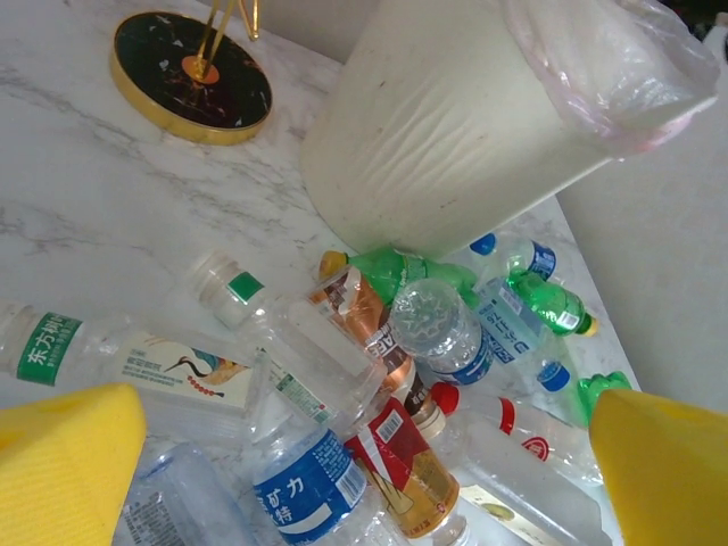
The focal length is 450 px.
The thin plastic bag at x=614, y=68 sits 25.9 cm from the camera.
Right now, the blue-labelled bottle at x=302, y=489 is 20.4 cm from the gripper tips.
For the fingers to line up with the thin plastic bag at x=614, y=68, the hand should shift 14.3 cm right.
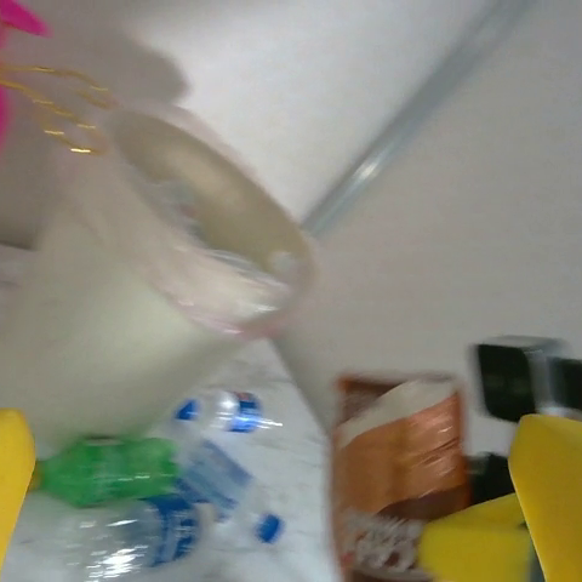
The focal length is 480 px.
The green bottle sits 45.7 cm from the camera.
For the fingers to line up with the green bottle, the hand should shift 16.2 cm left.
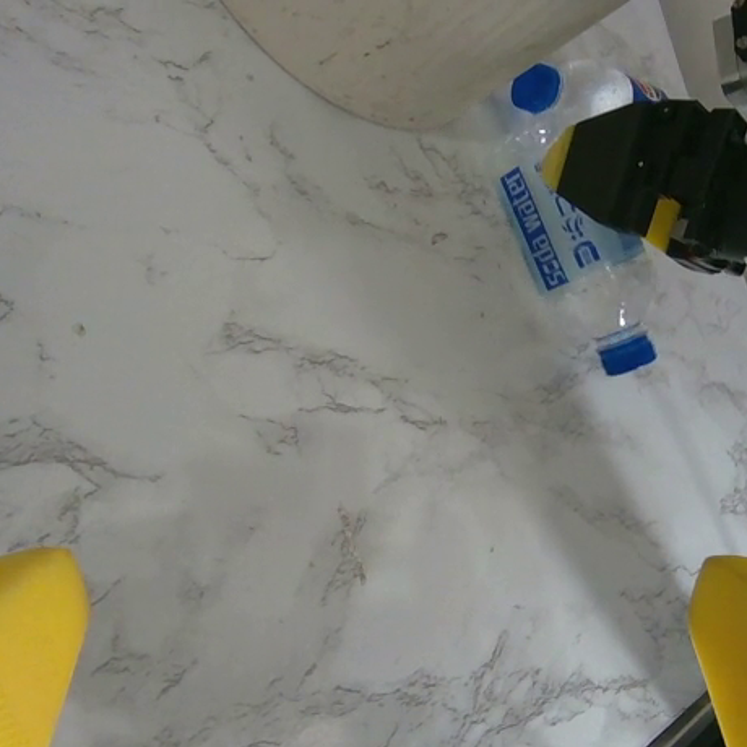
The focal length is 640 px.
The blue-labelled plastic bottle at x=549, y=247 sits 38.5 cm from the camera.
For the fingers to line up with the blue-labelled plastic bottle at x=549, y=247, the hand should shift 9.6 cm right.
